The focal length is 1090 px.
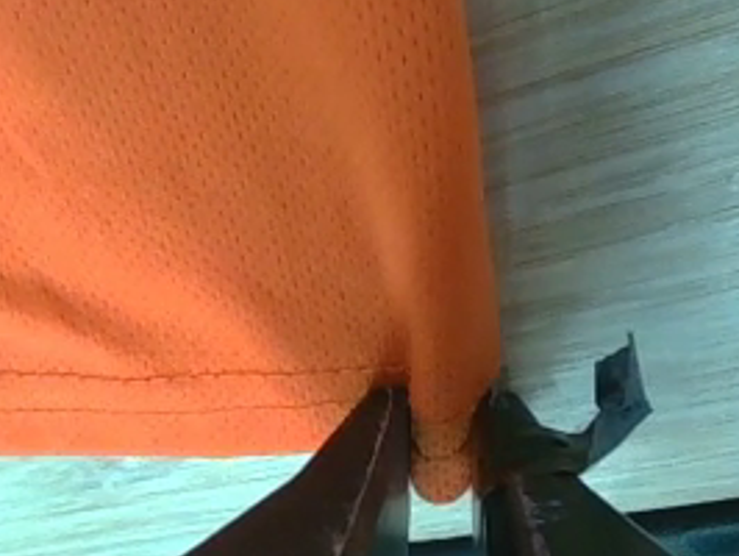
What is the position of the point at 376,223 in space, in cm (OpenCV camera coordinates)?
(0.1, -0.6, 12.7)

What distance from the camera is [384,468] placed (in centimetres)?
11.5

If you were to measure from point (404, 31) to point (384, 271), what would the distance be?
3.4 centimetres

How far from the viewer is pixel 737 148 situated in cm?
11.4

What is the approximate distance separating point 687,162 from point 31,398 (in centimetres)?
10.2

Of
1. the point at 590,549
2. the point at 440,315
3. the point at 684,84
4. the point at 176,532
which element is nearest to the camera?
the point at 590,549

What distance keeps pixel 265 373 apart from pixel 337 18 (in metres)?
0.056

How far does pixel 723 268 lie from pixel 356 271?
4.4cm

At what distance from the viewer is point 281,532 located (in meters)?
0.095

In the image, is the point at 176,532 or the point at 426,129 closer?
the point at 426,129

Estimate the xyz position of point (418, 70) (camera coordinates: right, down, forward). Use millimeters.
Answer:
(5, -21, 110)

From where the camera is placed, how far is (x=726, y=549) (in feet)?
0.512

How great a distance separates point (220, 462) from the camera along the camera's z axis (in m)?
0.173

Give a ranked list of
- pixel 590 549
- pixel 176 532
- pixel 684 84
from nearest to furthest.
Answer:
pixel 590 549
pixel 684 84
pixel 176 532

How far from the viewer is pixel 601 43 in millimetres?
109

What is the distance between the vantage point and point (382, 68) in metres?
0.111

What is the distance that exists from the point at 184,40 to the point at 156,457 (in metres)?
0.072

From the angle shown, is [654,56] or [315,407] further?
[315,407]

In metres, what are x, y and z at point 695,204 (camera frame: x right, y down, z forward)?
(0.037, -0.008, 0.120)

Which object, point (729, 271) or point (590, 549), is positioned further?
point (729, 271)

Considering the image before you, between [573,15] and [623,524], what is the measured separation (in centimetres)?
5.0

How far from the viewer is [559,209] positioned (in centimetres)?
12.5

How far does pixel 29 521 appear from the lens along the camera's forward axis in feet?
0.650
